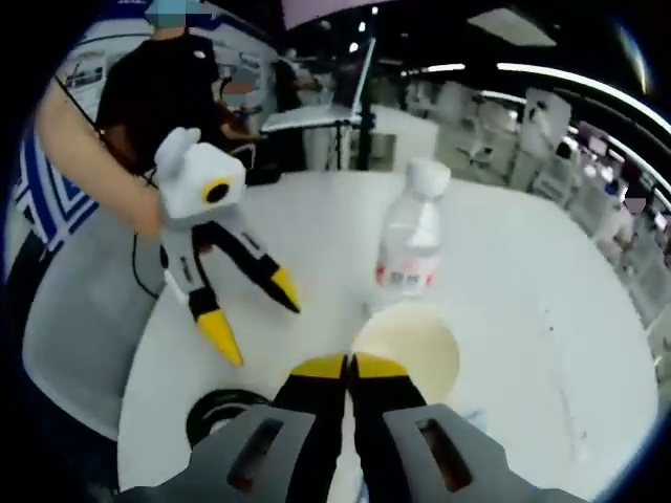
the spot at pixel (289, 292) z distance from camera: 21.2 centimeters.
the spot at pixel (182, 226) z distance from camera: 15.2 centimeters.
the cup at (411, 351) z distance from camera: 11.8 centimeters.
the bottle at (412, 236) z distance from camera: 16.1 centimeters.
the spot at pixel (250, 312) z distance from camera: 24.5 centimeters.
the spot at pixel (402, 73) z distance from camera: 338.3 centimeters.
